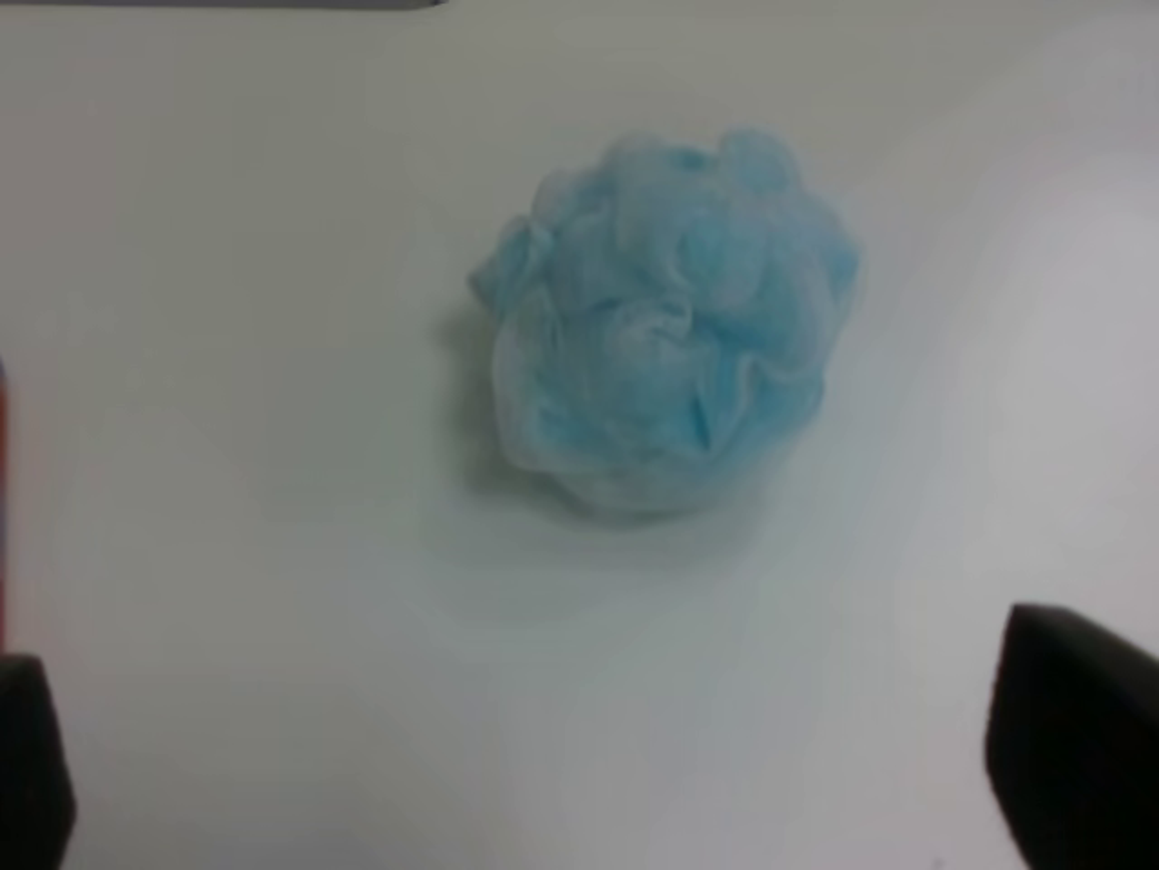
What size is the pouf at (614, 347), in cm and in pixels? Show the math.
True size ≈ 13.2 cm
Opposite edges: (501, 435), (812, 196)
Apparent size = √((812 - 501)² + (435 - 196)²) = 392 px
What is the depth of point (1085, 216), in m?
0.47
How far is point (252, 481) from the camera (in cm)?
42.6
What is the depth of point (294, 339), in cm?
46.2
